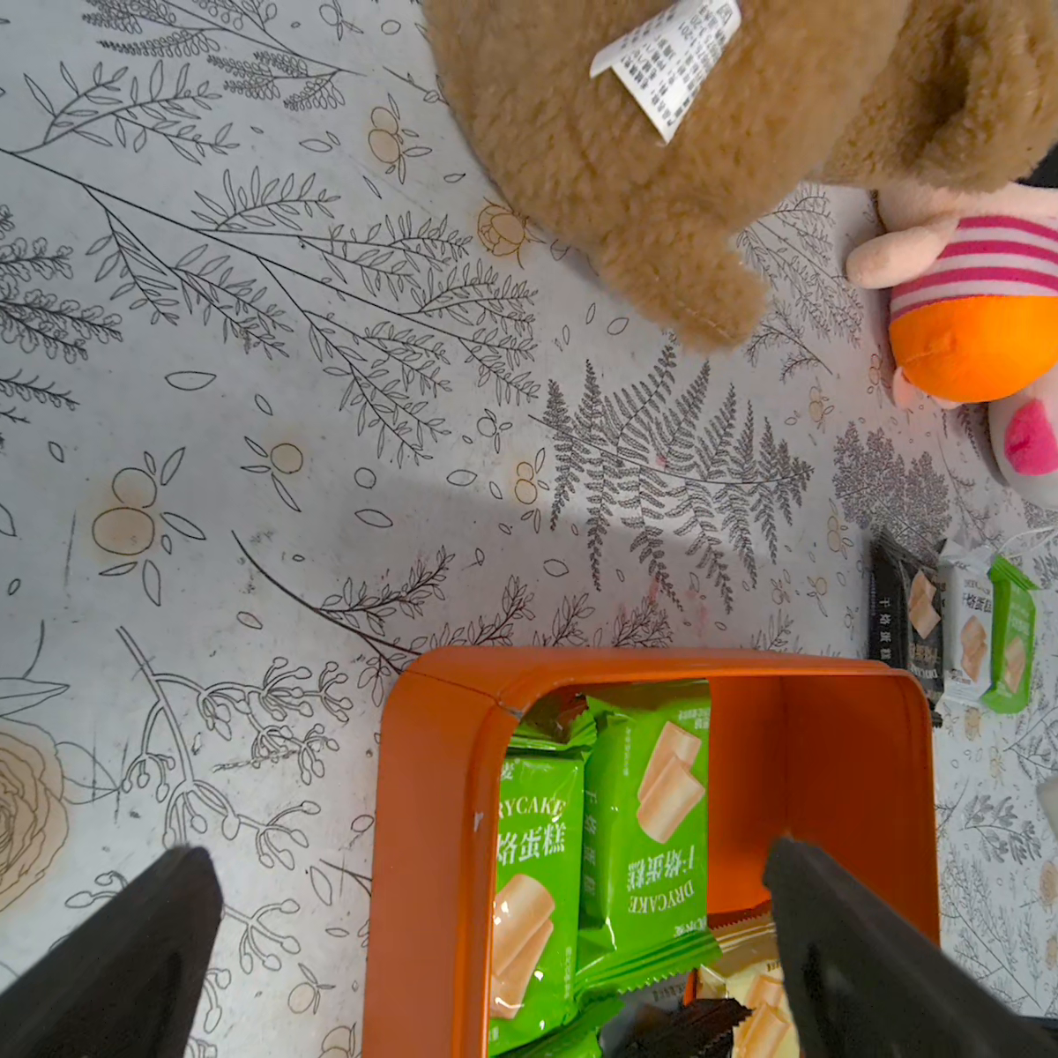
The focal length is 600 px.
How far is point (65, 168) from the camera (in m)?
0.14
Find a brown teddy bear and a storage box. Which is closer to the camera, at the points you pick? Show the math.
Brown teddy bear: pixel (813, 100), depth ≈ 14.3 cm
Storage box: pixel (818, 725), depth ≈ 24.6 cm
Comparison: 14.3 < 24.6
Answer: brown teddy bear
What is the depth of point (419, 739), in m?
0.15
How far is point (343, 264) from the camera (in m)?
0.17
